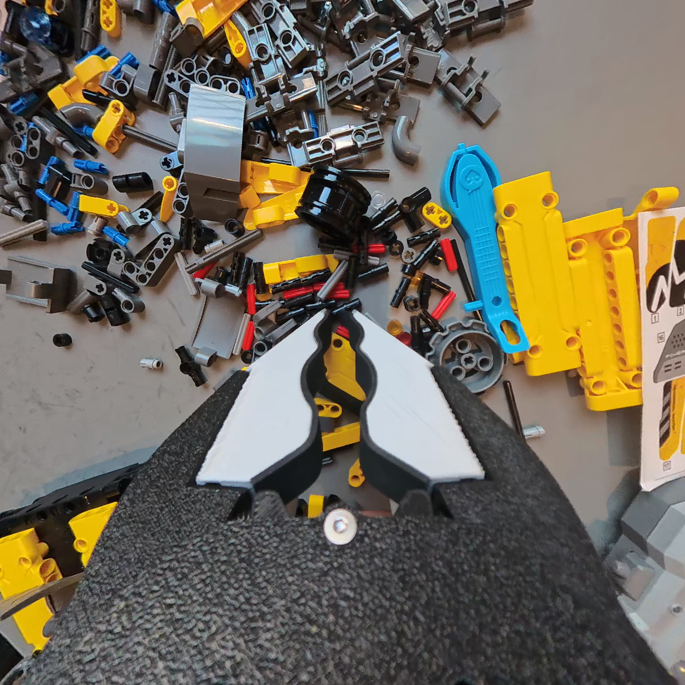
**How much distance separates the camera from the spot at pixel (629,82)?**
The depth of the spot at pixel (629,82) is 133 millimetres.

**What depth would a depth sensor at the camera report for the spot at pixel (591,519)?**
The depth of the spot at pixel (591,519) is 158 millimetres.

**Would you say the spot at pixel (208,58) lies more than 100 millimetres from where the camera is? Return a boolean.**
True

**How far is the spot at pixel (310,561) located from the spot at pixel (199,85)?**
The segment joining the spot at pixel (310,561) and the spot at pixel (199,85) has a length of 182 millimetres.

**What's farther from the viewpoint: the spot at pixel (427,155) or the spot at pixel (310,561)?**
Ranking the spot at pixel (427,155) and the spot at pixel (310,561) by depth, the farther comes out as the spot at pixel (427,155).

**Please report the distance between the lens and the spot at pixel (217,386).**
The spot at pixel (217,386) appears at a camera distance of 156 millimetres.

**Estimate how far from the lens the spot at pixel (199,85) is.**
Measured from the camera, the spot at pixel (199,85) is 129 millimetres away.

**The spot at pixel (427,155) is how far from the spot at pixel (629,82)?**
The distance of the spot at pixel (629,82) from the spot at pixel (427,155) is about 96 millimetres.

